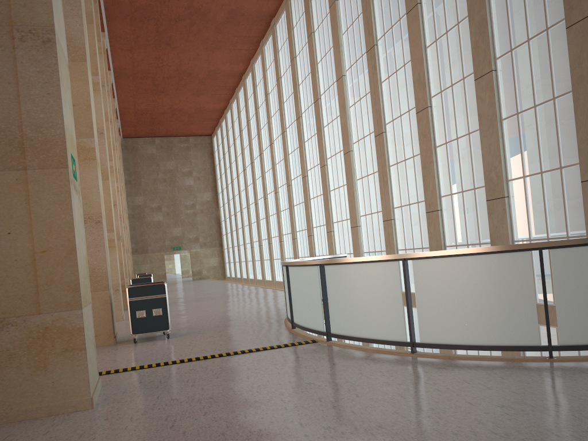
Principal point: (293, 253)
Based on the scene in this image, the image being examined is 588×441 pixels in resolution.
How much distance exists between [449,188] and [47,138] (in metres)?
12.7

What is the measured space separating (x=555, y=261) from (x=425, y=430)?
382 cm

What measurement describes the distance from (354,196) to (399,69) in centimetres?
638

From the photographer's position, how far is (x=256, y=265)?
45.5m

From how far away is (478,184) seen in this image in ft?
49.9

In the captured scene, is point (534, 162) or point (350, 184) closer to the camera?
point (534, 162)

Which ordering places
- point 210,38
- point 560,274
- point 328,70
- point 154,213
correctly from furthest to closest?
point 154,213 → point 210,38 → point 328,70 → point 560,274

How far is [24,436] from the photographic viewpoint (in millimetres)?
6372

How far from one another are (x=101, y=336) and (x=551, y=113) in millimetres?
12798

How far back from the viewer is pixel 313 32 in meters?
26.7

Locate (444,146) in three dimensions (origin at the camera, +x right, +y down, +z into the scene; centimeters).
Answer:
(494, -351, 1666)

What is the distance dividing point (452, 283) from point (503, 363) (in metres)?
1.44

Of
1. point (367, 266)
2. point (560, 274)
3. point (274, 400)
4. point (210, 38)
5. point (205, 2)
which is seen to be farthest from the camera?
point (210, 38)

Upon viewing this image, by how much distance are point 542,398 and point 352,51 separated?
19.8m

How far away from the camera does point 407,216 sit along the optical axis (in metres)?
19.4

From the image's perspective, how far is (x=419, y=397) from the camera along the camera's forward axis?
6.38 m

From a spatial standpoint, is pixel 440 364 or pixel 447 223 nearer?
pixel 440 364

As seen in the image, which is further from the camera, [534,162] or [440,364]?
[534,162]

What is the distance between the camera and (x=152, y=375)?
9.24 meters

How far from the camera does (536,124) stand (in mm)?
12812

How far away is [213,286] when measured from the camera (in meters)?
41.4

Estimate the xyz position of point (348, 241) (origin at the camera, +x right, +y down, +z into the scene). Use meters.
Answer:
(2.69, -0.61, 24.91)

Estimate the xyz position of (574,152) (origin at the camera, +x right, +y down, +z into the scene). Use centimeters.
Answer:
(653, -236, 1182)
